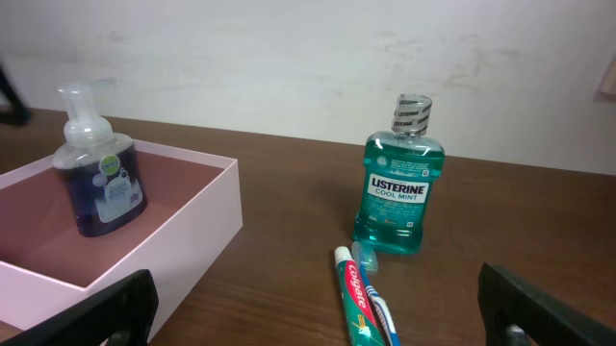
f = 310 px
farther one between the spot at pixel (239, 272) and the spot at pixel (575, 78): The spot at pixel (575, 78)
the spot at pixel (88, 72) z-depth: 68.0 cm
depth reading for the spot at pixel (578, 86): 50.3 cm
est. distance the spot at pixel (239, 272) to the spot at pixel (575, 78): 59.2 cm
